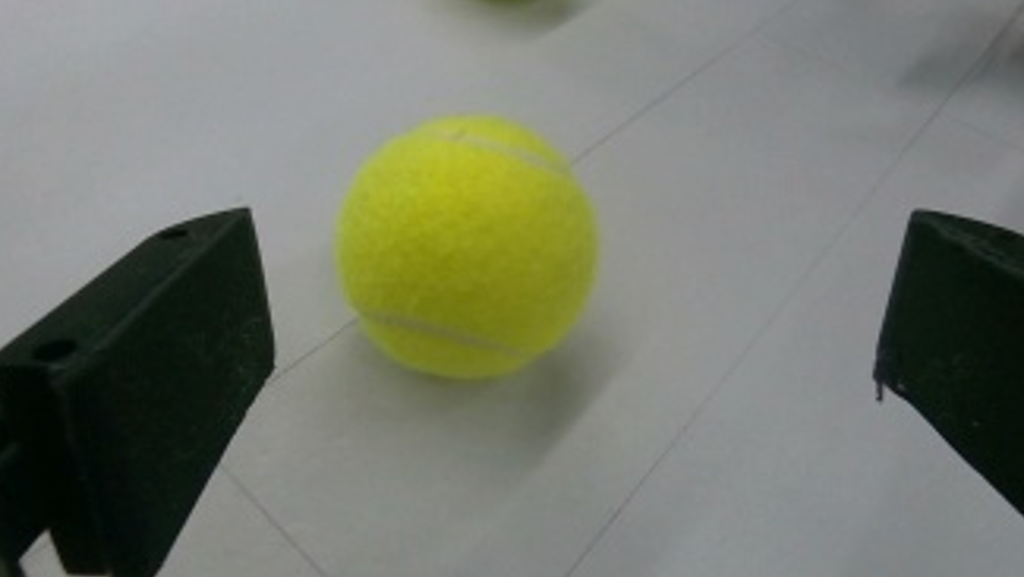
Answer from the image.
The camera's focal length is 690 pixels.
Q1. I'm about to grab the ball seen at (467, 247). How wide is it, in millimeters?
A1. 62 millimeters

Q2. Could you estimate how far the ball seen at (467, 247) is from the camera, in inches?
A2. 5.8 inches

